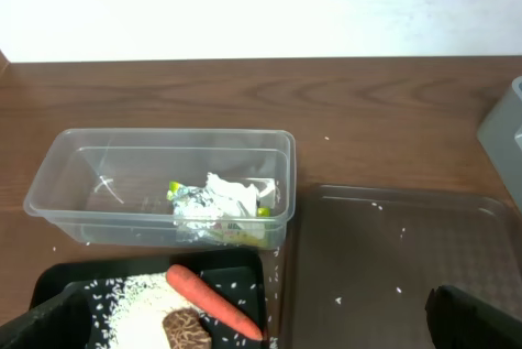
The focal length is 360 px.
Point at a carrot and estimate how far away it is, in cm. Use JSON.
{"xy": [185, 282], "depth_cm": 42.2}
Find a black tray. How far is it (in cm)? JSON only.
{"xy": [229, 266], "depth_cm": 45.6}
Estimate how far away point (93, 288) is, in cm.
45.1
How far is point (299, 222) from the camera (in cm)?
48.9
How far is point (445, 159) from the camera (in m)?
0.54
